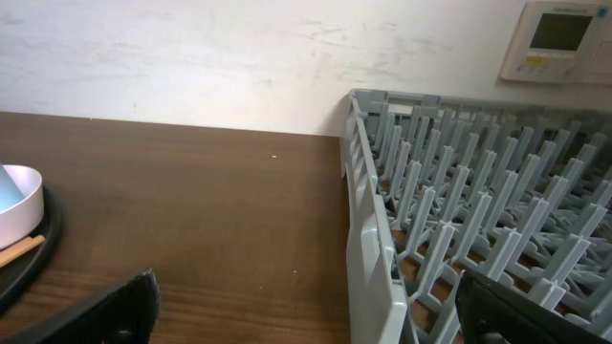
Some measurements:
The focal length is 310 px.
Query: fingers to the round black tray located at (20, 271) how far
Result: 13 inches
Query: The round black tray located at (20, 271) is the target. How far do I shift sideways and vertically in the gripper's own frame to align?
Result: 11 inches left, 5 inches down
